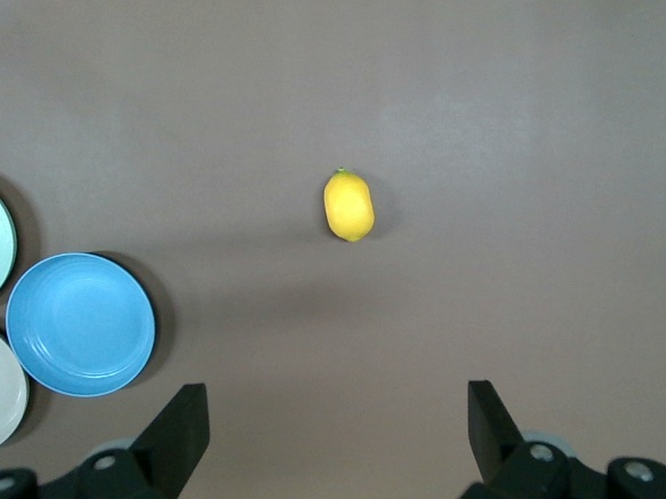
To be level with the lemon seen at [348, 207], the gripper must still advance 36.5cm.
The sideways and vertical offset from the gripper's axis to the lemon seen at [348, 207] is 0.9cm left and 4.1cm up.
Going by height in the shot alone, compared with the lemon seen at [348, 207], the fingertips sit lower.
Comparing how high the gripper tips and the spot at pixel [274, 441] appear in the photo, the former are higher.
